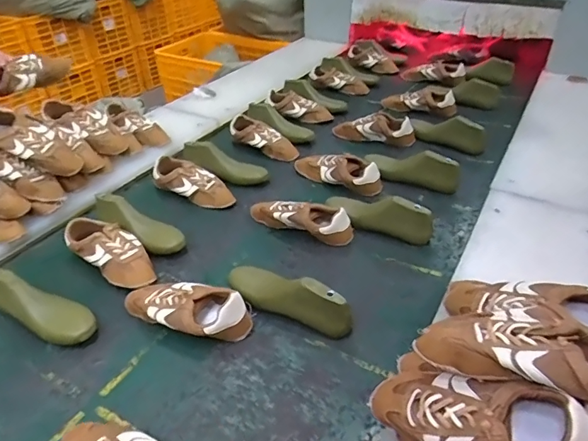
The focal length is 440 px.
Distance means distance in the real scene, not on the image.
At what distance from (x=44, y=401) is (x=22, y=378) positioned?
73mm

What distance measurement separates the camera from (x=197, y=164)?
1199mm

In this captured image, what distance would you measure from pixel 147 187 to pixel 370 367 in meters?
0.768

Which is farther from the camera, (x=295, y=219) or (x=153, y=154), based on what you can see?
(x=153, y=154)

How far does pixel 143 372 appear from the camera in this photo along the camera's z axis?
2.441 feet

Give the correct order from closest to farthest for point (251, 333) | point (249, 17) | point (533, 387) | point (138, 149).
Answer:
1. point (533, 387)
2. point (251, 333)
3. point (138, 149)
4. point (249, 17)

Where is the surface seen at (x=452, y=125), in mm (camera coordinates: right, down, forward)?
(479, -286, 1326)

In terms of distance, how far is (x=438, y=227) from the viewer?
1033 millimetres

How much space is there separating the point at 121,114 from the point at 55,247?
0.518 meters

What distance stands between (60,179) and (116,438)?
2.245ft

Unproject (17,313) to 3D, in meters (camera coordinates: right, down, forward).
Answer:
(-0.489, 0.165, 0.800)

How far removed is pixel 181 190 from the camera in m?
1.136

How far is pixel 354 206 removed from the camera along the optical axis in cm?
102.7

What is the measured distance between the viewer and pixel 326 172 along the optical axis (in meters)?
1.163

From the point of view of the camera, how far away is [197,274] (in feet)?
3.070

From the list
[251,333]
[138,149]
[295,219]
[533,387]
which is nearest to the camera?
[533,387]

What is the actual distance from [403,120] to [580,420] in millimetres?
1015

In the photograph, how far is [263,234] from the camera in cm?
102.7

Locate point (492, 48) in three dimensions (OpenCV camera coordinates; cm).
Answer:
(89.5, -77.7, 197.9)

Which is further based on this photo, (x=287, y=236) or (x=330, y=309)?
(x=287, y=236)

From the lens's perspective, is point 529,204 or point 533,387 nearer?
point 533,387

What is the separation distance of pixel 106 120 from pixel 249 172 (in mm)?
421

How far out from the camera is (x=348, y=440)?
25.22 inches
